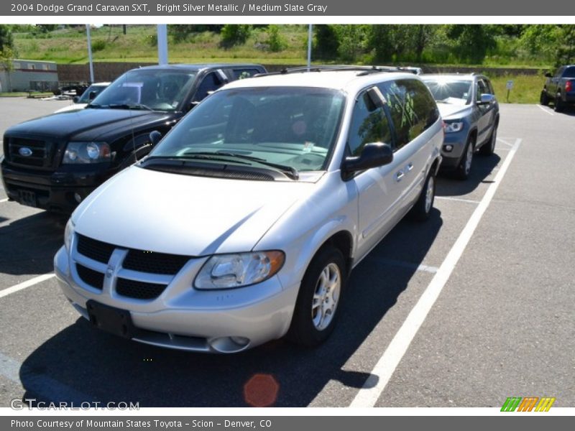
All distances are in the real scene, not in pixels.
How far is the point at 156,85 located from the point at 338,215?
4.22m

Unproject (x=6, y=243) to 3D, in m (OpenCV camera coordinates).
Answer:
(-3.05, 0.30, 5.38)

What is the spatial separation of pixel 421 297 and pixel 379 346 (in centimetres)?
95

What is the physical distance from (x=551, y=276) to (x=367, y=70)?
106 inches

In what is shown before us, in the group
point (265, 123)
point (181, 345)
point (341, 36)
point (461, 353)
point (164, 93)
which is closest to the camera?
point (181, 345)

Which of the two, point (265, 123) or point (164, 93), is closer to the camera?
point (265, 123)

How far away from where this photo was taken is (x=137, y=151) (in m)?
5.46

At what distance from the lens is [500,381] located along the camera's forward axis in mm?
3109

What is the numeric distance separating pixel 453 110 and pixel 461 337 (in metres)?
5.63

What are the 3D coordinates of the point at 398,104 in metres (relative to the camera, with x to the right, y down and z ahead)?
(1.09, -1.09, 4.87)

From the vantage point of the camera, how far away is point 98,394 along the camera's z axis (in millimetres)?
2967

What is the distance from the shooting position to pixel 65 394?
297 centimetres

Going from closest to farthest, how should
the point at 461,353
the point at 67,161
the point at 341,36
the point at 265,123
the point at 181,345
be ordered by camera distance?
the point at 181,345 → the point at 461,353 → the point at 265,123 → the point at 67,161 → the point at 341,36

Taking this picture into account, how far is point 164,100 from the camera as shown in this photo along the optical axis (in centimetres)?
648

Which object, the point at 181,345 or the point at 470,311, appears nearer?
the point at 181,345

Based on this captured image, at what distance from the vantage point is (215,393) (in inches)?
117

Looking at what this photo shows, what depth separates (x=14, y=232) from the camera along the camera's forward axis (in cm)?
571

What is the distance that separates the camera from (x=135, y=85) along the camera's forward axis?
6.73 m

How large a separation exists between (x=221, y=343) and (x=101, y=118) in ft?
12.8

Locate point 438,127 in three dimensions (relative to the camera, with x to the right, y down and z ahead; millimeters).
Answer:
(1817, -1063, 5977)

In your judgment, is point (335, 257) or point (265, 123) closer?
point (335, 257)

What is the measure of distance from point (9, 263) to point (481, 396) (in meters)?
4.36

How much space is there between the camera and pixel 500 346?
3488mm
